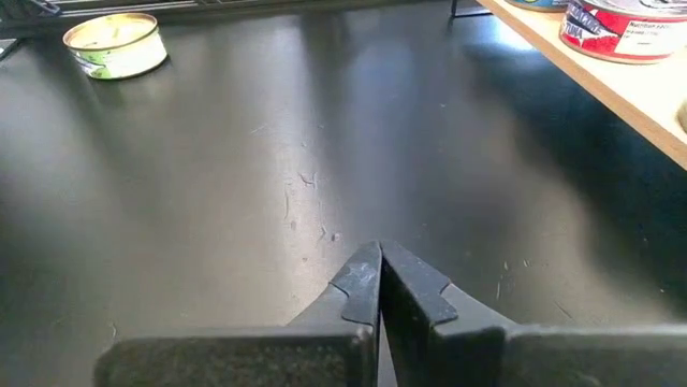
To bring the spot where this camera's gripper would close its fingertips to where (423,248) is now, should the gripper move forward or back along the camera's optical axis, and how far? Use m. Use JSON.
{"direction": "forward", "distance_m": 0.088}

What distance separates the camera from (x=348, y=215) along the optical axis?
0.705 feet

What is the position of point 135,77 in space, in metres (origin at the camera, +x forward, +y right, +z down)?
(0.343, -0.212, -0.117)

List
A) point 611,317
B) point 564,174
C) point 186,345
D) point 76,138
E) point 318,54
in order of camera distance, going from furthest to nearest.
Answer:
point 318,54, point 76,138, point 564,174, point 611,317, point 186,345

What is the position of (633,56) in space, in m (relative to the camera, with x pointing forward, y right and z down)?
(0.241, 0.198, -0.097)

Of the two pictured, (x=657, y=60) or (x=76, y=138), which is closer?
(x=657, y=60)

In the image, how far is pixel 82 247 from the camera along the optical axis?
20.2 cm

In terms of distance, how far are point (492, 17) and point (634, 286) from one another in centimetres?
36.6

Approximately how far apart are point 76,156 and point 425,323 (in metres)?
0.300

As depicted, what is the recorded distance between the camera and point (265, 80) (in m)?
0.333

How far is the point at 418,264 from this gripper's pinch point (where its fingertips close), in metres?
0.025

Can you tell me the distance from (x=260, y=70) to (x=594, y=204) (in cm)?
30.4

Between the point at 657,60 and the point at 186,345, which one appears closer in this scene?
the point at 186,345

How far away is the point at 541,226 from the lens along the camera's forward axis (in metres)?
0.206

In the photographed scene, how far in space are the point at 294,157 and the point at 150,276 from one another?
0.118 meters

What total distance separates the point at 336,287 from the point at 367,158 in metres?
0.184

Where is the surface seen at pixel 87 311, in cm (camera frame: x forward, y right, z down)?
(17.6, -13.3, 5.9)

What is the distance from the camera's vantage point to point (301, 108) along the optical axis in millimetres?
298

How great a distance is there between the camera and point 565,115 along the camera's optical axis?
0.925 ft

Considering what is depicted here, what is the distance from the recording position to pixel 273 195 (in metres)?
0.228

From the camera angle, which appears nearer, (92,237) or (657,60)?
(92,237)

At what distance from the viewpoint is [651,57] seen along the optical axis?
0.789 feet

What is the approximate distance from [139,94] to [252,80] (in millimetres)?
105

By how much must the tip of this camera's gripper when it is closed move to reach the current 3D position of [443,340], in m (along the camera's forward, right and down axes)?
(-0.054, 0.004, 0.004)

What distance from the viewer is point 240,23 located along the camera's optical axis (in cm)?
43.3

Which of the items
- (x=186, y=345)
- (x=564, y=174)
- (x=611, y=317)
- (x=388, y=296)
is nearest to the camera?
(x=186, y=345)

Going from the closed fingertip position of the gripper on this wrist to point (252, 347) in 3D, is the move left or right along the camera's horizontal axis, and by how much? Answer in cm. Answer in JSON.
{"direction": "left", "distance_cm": 2.0}
